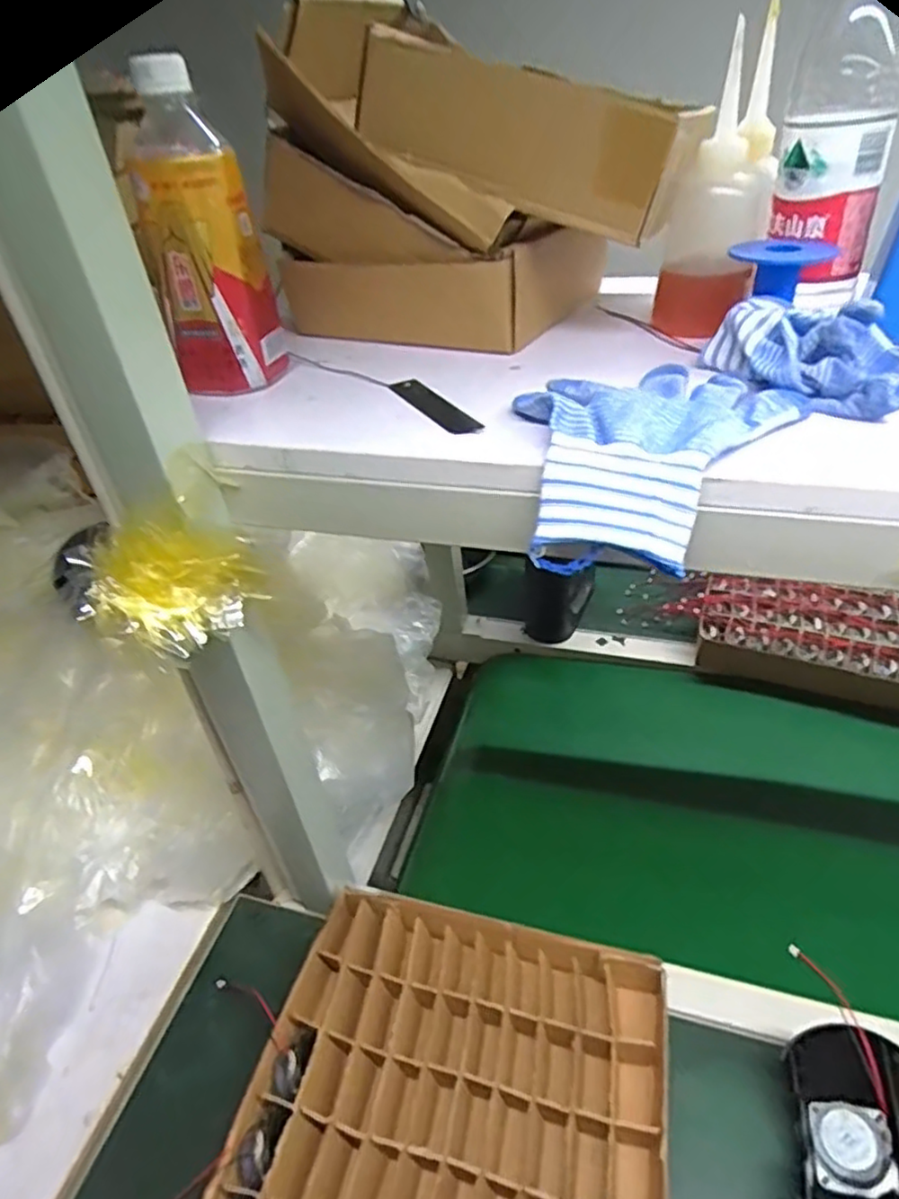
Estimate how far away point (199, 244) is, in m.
0.389
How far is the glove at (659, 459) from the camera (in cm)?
37.5
